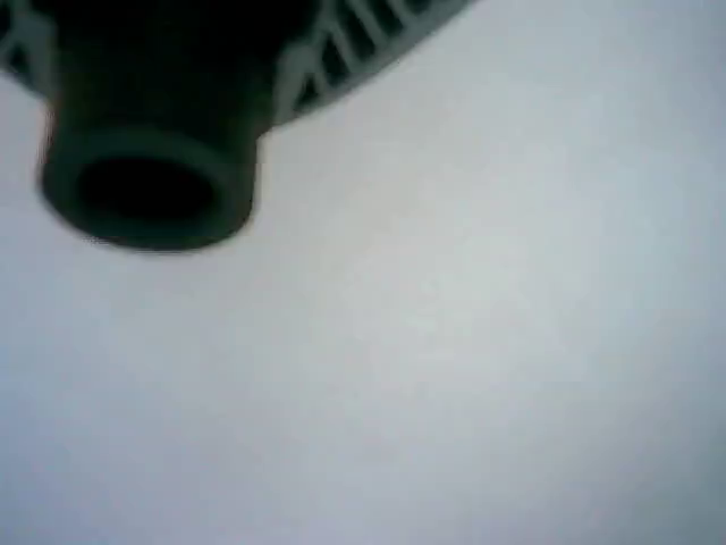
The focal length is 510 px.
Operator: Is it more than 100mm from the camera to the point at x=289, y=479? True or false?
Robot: true
